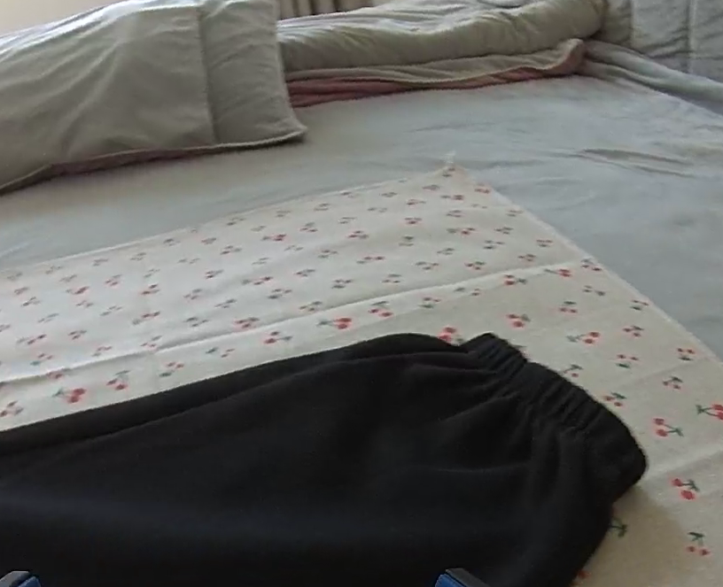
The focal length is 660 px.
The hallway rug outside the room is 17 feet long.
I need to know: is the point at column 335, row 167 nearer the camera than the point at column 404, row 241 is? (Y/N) N.
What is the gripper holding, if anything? Nothing that can be seen
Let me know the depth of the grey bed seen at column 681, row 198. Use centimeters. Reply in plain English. Approximately 55.5 centimeters.
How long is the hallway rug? 17 feet
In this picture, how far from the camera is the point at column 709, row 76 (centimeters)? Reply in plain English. Close to 86.2 centimeters.
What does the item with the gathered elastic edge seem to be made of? Soft fabric
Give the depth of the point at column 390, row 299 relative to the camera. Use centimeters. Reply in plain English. Somewhere near 40.6 centimeters.
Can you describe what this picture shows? A black garment with a gathered elastic edge lies on a cream cherry-print cloth spread over a bed with pale grey bedding, with two blue-and-black gripper tips at the bottom edge.
